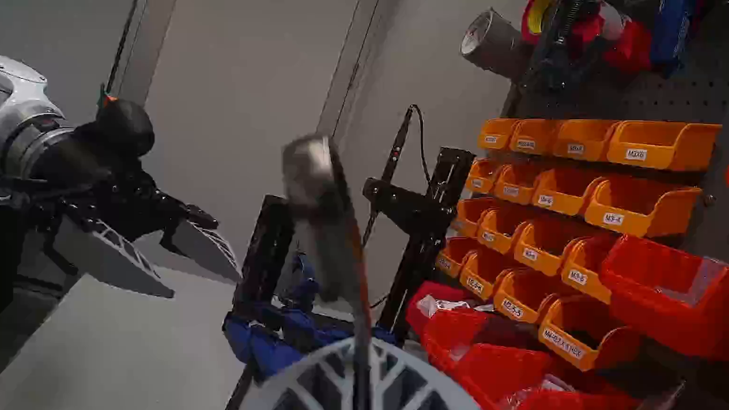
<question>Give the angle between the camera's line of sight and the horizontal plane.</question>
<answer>approx. 5 degrees</answer>
